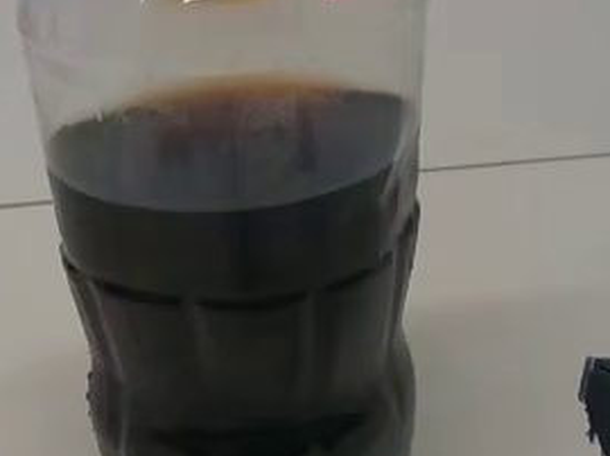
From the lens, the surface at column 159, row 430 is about 15 centimetres away.
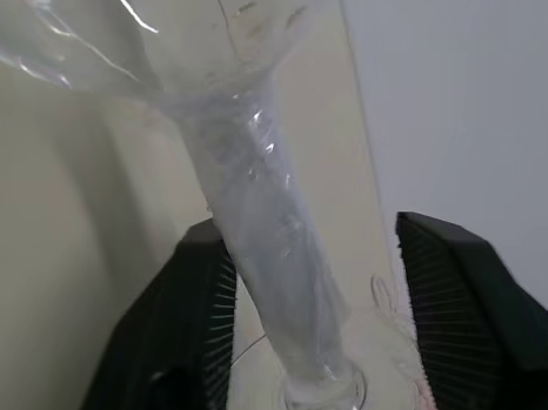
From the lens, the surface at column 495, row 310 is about 7 centimetres away.
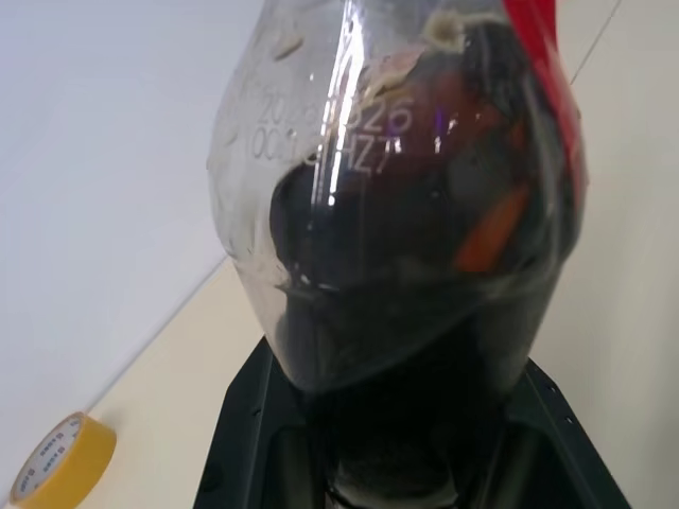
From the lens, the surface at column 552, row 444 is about 6 centimetres away.
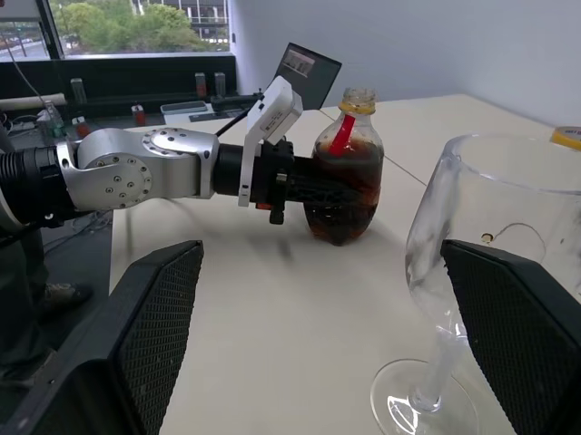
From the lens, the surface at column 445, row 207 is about 14 centimetres away.
